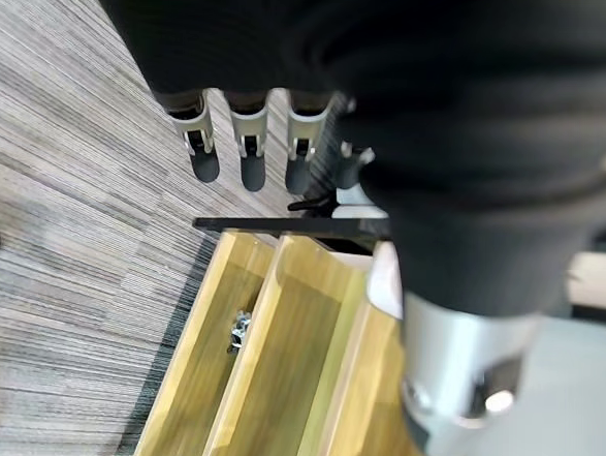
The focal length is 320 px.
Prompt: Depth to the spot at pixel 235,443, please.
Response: 0.488 m.

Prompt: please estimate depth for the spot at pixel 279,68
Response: 0.078 m.

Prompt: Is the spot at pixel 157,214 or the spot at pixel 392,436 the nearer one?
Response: The spot at pixel 392,436.

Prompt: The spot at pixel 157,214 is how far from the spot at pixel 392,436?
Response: 0.590 m.

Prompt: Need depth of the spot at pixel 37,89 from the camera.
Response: 0.521 m.

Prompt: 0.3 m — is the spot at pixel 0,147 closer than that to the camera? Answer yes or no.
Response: No.

